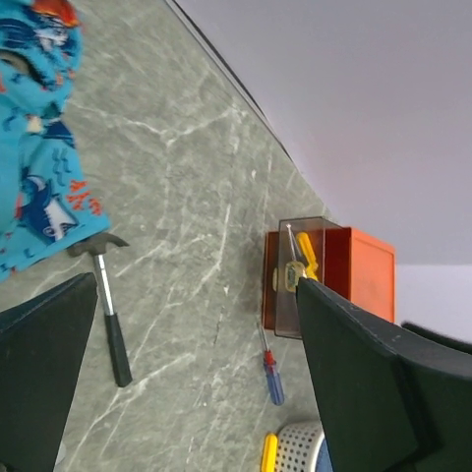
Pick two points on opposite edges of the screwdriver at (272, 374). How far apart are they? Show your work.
Physical size ≈ 13.6 cm
Edge pixels: (263, 327), (278, 404)
Size in pixels = √((278 - 263)² + (404 - 327)²) = 78 px
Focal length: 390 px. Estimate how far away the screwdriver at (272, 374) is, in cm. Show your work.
Depth = focal length · physical size / size in pixels = 390 · 13.6 / 78 = 68.0 cm
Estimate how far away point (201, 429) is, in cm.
51.2
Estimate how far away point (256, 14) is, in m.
0.50
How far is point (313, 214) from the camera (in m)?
0.80
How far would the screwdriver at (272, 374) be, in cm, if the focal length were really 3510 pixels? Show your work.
Depth = focal length · physical size / size in pixels = 3510 · 13.6 / 78 = 612.0 cm
